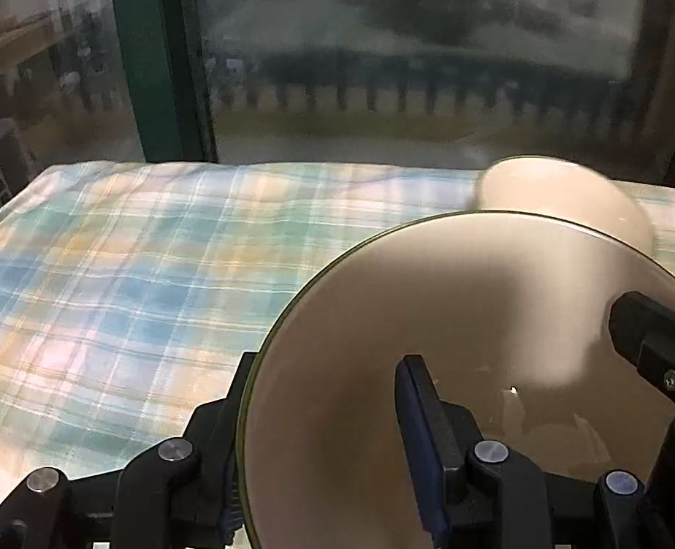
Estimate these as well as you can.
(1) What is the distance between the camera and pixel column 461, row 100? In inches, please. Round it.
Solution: 22 in
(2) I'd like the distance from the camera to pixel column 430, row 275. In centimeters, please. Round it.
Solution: 12 cm
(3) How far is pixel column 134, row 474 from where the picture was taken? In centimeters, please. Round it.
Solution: 7 cm
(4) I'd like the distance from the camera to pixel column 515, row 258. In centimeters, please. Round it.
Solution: 12 cm
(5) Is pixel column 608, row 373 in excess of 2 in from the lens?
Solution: yes
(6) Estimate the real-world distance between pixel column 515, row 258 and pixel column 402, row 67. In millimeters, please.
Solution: 475 mm
